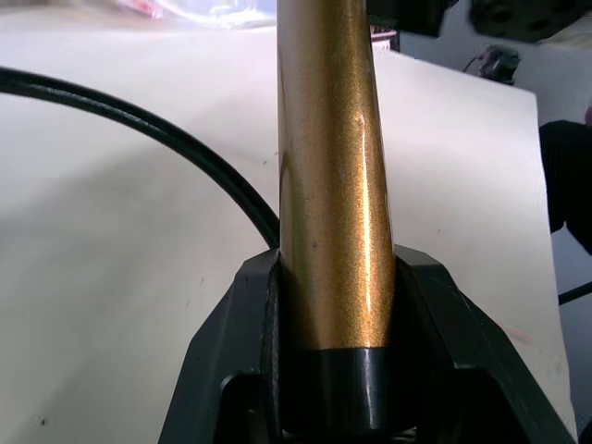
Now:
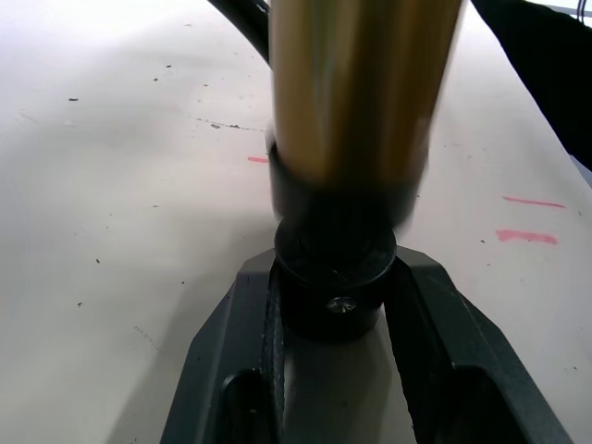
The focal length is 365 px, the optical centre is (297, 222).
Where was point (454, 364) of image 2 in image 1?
on the gripper
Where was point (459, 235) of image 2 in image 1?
hidden
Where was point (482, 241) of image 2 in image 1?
hidden
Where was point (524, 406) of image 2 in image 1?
on the gripper
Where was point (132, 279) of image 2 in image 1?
hidden
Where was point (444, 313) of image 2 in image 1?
on the gripper
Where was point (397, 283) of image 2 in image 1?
on the gripper
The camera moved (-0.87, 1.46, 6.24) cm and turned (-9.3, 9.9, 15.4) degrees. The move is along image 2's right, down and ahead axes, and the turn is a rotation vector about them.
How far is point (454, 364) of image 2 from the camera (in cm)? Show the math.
In image 1: it moves with the camera, so can't triangulate
Depth by eye ≈ 5.9 cm
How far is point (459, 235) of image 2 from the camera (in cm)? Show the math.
In image 1: hidden, so can't triangulate
Depth by eye ≈ 12.7 cm
